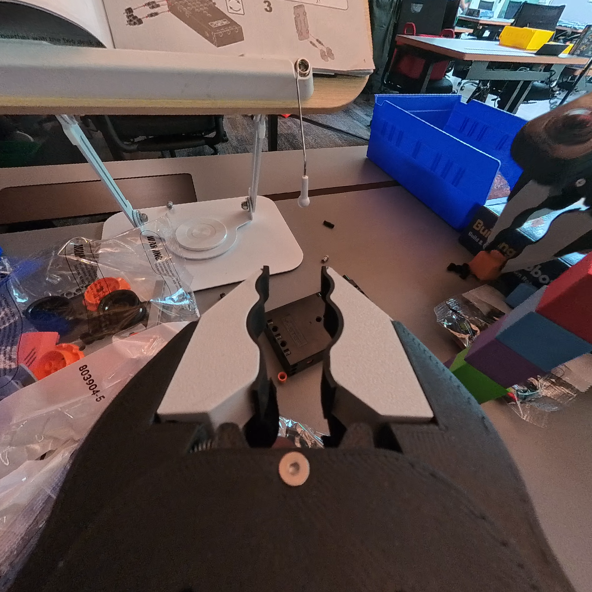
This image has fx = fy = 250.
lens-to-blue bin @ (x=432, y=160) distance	37.7 centimetres
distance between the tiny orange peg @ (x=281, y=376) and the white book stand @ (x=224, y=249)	16.8 centimetres
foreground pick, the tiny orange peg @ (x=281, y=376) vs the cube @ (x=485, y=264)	The tiny orange peg
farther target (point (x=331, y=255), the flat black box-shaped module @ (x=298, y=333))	Point (x=331, y=255)
